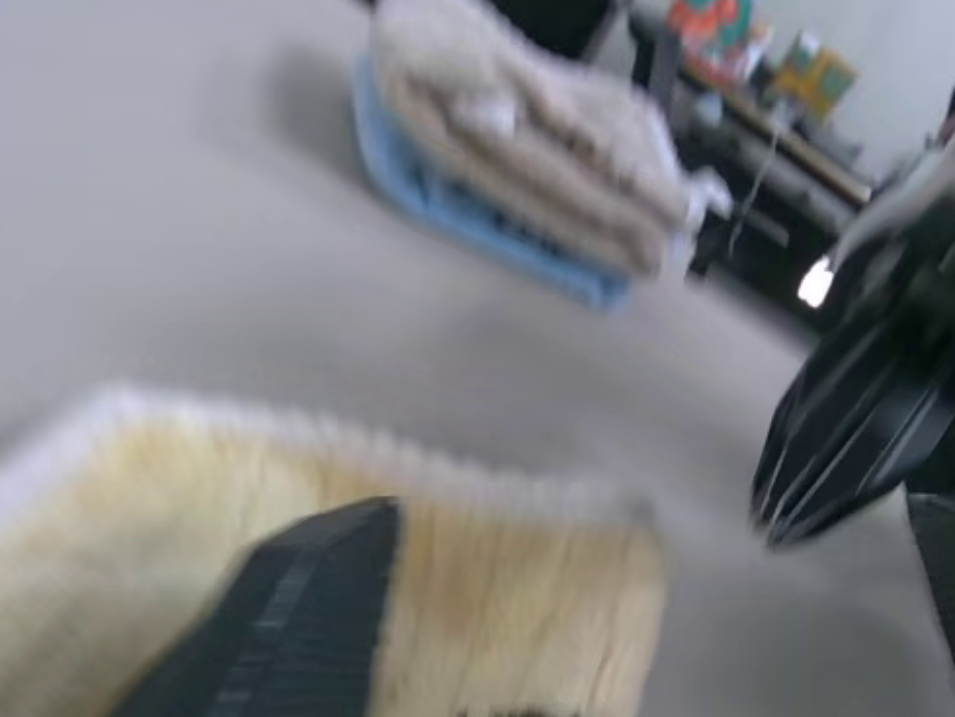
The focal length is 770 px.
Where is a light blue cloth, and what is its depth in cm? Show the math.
Position in the image: (407, 178)
Edge pixels: (354, 108), (580, 300)
Span in the image = sqrt((580 - 354)**2 + (300 - 108)**2) = 297 px
True span ~ 13.6 cm
Depth = focal length * true span / span in the image = 770 * 13.6 / 297 = 35.3 cm
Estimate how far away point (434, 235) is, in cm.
35.1
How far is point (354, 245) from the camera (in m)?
0.303
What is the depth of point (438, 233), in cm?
35.5
